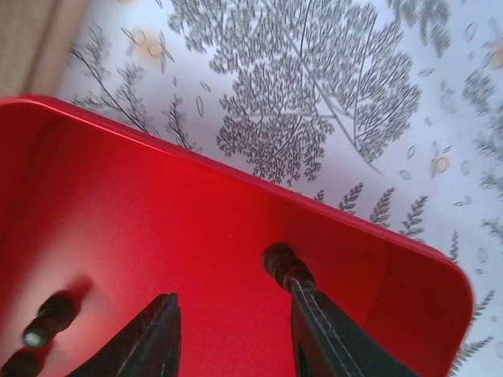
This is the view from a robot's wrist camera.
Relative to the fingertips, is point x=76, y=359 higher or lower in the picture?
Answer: lower
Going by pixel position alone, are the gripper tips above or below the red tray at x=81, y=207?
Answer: below
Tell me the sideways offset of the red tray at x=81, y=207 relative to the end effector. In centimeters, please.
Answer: left 7.5
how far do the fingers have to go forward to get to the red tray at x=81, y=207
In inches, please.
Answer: 2.5
